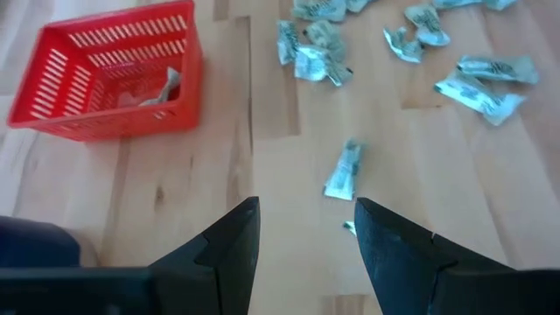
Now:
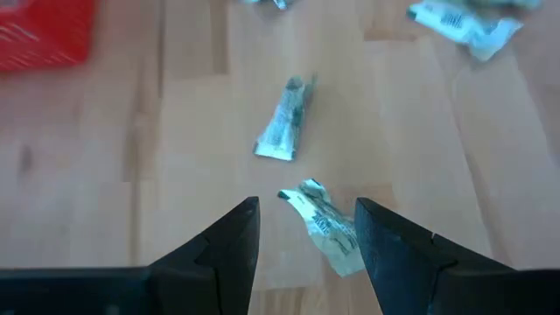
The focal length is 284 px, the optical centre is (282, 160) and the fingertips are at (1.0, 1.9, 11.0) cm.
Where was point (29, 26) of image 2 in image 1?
[180, 111]
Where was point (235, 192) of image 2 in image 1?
[309, 223]
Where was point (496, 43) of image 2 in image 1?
[505, 112]
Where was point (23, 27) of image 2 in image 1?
[174, 112]
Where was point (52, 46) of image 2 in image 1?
[183, 120]
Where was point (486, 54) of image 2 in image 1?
[497, 120]
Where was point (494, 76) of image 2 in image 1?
[506, 136]
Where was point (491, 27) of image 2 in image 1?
[500, 100]
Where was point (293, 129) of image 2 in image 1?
[352, 177]
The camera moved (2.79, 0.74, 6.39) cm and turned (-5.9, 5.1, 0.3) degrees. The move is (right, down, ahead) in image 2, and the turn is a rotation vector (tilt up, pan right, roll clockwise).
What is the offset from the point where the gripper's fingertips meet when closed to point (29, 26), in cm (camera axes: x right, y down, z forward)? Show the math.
Match in image 1: (180, 111)
Lens distortion: small
Corrected for the turn = (180, 111) rotated by (5.9, -5.1, -0.3) degrees = (147, 78)
Disparity in x = 147 - 29 = 118 px
Pixels from centre = 147 - 282 = -135 px
Depth = (focal length * move right - pixels from centre * move ahead) / disparity = (284 * 2.79 - (-135) * 6.39) / 118 = (792.36 - (-862.65)) / 118 = 1655.01 / 118 = 14.0 cm
Right of the camera = (x - centre x) * depth / focal length = (29 - 282) * 14.0 / 284 = -12.5 cm
Down from the camera = (y - centre y) * depth / focal length = (26 - 160) * 14.0 / 284 = -6.6 cm
Offset = (right, down, depth) - fingertips = (-12.5, -6.6, 14.0) - (1.0, 1.9, 11.0) = (-13.5, -8.5, 3.0) cm
Between the fingers? no
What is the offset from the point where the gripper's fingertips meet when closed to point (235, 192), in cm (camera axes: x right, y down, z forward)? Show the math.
Match in image 1: (309, 223)
Lens distortion: small
Corrected for the turn = (309, 223) rotated by (5.9, -5.1, -0.3) degrees = (284, 193)
Disparity in x = 284 - 235 = 49 px
Pixels from centre = 284 - 282 = 2 px
Depth = (focal length * move right - pixels from centre * move ahead) / disparity = (284 * 2.79 - 2 * 6.39) / 49 = (792.36 - 12.78) / 49 = 779.58 / 49 = 15.9 cm
Right of the camera = (x - centre x) * depth / focal length = (235 - 282) * 15.9 / 284 = -2.6 cm
Down from the camera = (y - centre y) * depth / focal length = (192 - 160) * 15.9 / 284 = 1.8 cm
Offset = (right, down, depth) - fingertips = (-2.6, 1.8, 15.9) - (1.0, 1.9, 11.0) = (-3.6, -0.1, 4.9) cm
Between the fingers? no
